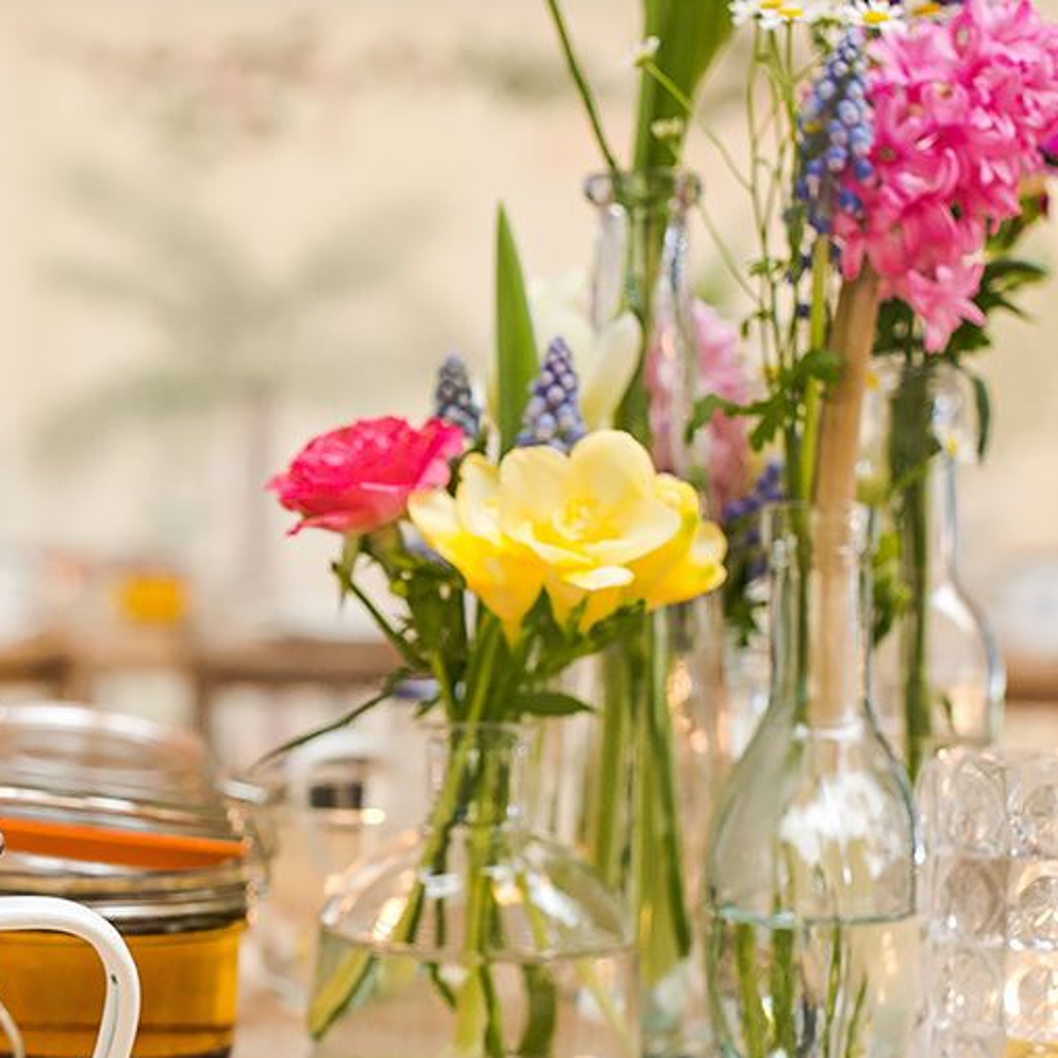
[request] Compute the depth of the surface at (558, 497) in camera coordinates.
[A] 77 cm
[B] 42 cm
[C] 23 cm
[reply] A
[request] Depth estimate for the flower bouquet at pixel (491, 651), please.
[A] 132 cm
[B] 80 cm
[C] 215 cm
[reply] B
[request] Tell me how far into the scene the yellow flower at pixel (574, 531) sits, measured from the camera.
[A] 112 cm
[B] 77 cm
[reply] B
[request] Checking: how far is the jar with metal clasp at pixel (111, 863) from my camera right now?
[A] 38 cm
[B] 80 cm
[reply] B
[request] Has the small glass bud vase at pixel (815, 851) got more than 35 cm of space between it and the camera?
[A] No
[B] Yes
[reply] B
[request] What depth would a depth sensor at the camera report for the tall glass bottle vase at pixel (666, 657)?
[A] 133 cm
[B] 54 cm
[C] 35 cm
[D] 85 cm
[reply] D
